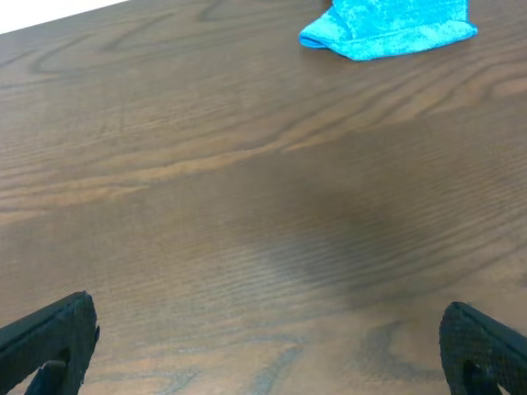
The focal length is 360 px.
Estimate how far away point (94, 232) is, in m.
0.34
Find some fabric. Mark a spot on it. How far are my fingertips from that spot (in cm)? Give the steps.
Where the fingertips would meet: at (266, 326), depth ≈ 9.5 cm
Fabric: at (369, 29), depth ≈ 40.7 cm
Forward = object depth - fingertip depth = 40.7 - 9.5 = 31.2 cm
Right of the fingertips ≈ 11.8 cm
Down from the fingertips ≈ -22.6 cm
Distance = √(forward² + right² + down²) = √(31.2² + 11.8² + (-22.6)²) = 40.3 cm
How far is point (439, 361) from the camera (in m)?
0.25
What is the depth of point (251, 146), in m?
0.37
